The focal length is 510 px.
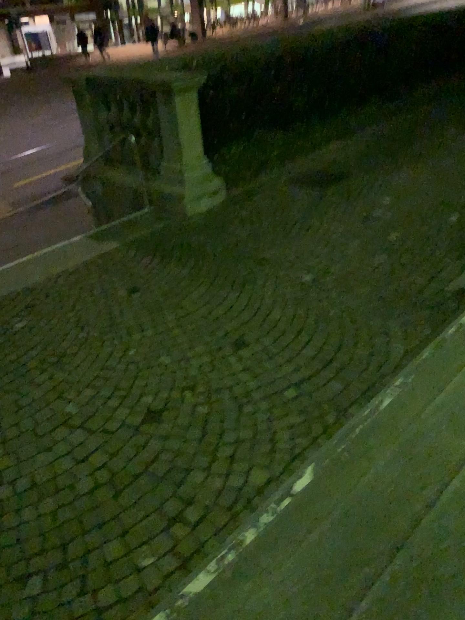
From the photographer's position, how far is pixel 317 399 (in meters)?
2.99

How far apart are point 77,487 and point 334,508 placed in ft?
4.37

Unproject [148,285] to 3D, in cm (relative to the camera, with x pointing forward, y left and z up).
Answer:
(455, 74, 16)

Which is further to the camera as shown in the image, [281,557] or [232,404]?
[232,404]

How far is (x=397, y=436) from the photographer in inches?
95.0

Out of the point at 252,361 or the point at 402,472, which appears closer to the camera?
the point at 402,472

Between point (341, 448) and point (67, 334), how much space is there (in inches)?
93.5

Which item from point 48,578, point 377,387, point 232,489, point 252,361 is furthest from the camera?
point 252,361

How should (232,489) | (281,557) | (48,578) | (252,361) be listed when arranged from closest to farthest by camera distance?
(281,557) < (48,578) < (232,489) < (252,361)

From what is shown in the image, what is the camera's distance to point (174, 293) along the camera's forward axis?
14.3 ft

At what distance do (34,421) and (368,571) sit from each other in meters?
2.17

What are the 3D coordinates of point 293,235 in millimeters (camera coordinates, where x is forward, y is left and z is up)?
(4766, -574, 636)

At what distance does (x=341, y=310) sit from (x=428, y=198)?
1.89 meters

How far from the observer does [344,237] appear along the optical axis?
4590mm

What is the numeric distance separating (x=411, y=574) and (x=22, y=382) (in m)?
2.77

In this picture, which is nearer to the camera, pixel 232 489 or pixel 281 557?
pixel 281 557

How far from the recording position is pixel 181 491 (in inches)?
99.6

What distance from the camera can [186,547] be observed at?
2.22m

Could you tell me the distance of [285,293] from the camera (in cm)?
412

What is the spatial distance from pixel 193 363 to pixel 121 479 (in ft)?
3.26

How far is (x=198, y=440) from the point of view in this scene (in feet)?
9.27

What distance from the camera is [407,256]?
4.23 metres

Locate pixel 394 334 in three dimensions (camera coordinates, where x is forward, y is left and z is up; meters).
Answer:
(3.47, -1.11, -0.21)
